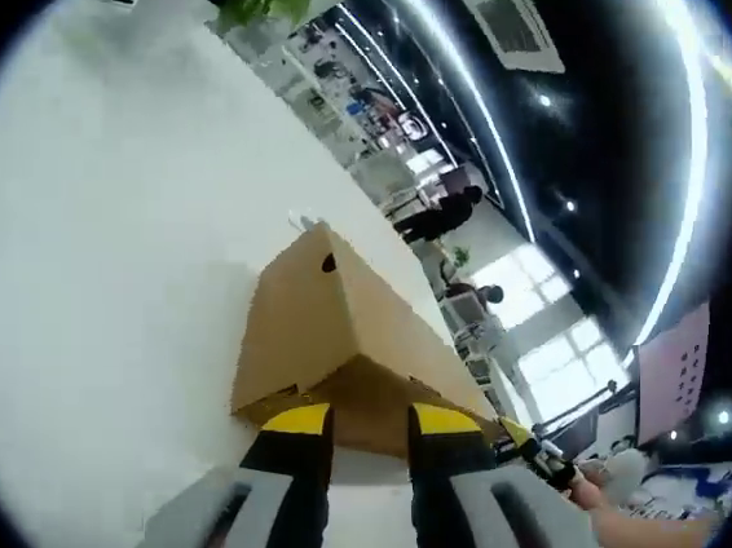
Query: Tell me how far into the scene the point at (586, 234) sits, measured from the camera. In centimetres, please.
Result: 309.1 centimetres
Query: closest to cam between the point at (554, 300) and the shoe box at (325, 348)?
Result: The shoe box at (325, 348)
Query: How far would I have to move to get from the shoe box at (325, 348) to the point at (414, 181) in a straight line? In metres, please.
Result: 2.363 metres
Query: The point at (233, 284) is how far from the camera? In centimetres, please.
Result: 22.8 centimetres
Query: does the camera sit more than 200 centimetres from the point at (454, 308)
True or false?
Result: True
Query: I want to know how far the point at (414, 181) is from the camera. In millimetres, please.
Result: 2288 millimetres
